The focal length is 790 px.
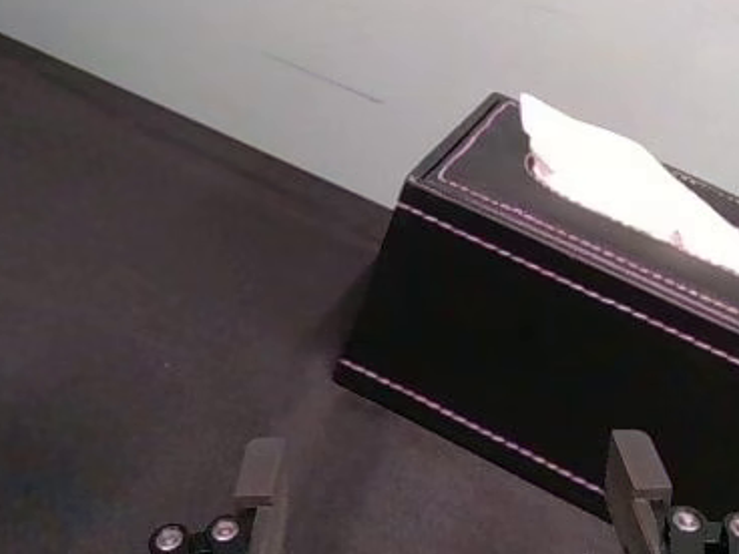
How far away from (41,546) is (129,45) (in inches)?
24.81

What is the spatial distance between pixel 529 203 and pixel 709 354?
0.078 m

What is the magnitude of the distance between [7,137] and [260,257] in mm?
143

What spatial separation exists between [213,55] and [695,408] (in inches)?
23.35

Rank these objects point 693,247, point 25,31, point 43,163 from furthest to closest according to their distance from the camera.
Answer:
point 25,31 → point 43,163 → point 693,247

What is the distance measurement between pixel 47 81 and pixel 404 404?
0.291 metres

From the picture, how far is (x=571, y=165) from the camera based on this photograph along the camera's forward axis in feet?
0.976

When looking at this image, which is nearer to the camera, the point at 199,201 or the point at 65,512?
the point at 65,512

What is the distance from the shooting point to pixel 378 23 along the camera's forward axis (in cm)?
66.2

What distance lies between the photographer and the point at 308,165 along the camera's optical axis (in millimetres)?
752

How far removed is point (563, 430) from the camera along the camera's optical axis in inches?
11.35

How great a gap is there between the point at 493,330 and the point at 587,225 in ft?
0.163

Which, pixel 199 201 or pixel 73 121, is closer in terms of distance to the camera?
pixel 199 201

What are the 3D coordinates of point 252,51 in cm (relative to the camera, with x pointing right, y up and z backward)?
(-10.8, 20.9, -71.9)

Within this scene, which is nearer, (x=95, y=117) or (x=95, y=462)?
(x=95, y=462)

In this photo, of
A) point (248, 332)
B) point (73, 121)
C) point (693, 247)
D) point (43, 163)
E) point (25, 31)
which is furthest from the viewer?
point (25, 31)

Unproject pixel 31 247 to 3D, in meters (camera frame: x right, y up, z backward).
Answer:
(-0.140, 0.013, -0.332)

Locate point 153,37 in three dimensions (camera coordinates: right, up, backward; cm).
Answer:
(-20.8, 23.2, -75.1)

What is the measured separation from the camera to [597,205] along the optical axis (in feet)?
0.957

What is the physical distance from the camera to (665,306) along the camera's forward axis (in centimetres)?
25.2

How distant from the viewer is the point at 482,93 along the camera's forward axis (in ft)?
2.149

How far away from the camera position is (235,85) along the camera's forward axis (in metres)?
0.741

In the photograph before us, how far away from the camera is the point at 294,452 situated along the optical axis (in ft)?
0.933
